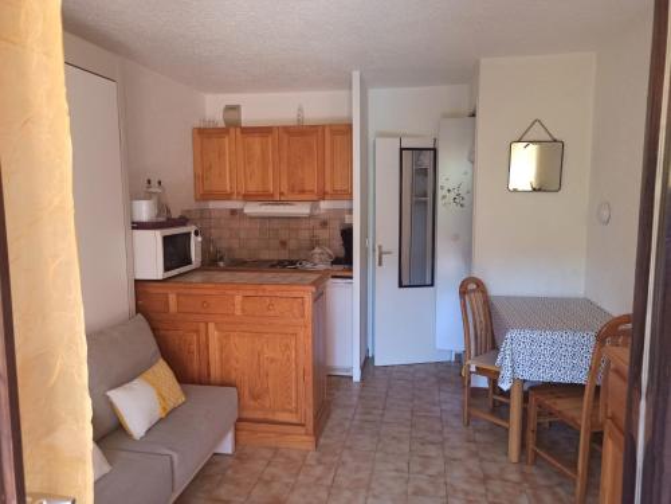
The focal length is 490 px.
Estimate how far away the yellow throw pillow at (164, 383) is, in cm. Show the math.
Edge pixels: (151, 365), (175, 408)
Real size ≈ 24.5 cm
Size in pixels = sqrt((175 - 151)^2 + (408 - 365)^2) = 49 px
Distance = focal length * real size / size in pixels = 490 * 24.5 / 49 = 245.0 cm
